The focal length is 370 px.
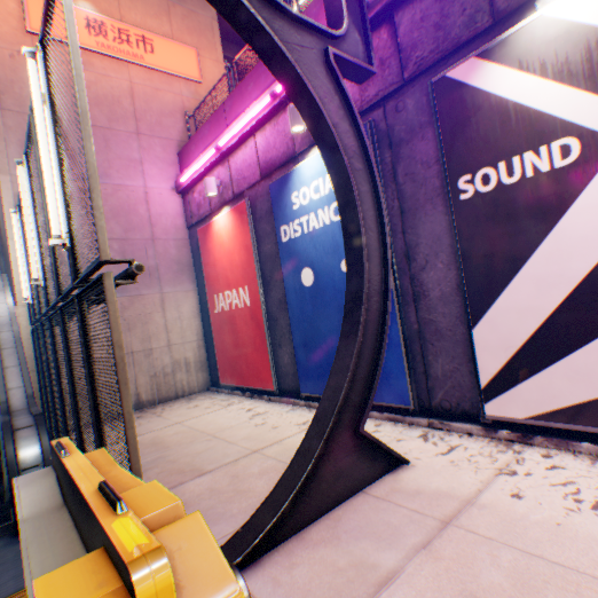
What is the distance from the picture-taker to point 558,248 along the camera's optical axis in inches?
150

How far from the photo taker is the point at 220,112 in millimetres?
8983

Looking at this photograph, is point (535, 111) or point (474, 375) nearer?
point (535, 111)

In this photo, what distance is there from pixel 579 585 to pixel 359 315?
263 cm

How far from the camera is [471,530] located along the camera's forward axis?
2895 mm

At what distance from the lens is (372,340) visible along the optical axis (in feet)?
13.7

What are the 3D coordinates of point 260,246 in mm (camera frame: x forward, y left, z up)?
(8235, 857, 1165)

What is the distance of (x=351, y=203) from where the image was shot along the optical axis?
4.22 metres

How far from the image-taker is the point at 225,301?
31.0 feet

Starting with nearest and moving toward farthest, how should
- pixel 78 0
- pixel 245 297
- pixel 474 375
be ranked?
pixel 474 375 < pixel 245 297 < pixel 78 0

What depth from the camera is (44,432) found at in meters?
4.16

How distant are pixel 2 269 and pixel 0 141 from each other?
2924mm

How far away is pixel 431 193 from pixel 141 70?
9.97 meters

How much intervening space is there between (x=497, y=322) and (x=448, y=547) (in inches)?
101

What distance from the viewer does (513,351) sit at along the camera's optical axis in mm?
4242

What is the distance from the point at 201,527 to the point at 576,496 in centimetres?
348

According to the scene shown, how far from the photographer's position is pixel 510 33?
3972 millimetres

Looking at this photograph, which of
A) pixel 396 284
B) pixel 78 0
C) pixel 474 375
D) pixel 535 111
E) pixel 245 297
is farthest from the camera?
pixel 78 0

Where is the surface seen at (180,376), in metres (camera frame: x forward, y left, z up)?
(10.33, 3.34, -2.18)

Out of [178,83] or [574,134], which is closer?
[574,134]

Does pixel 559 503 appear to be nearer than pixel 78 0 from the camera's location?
Yes

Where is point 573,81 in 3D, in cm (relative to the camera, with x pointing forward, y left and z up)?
(360, -269, 213)

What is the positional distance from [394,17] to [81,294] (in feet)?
17.7
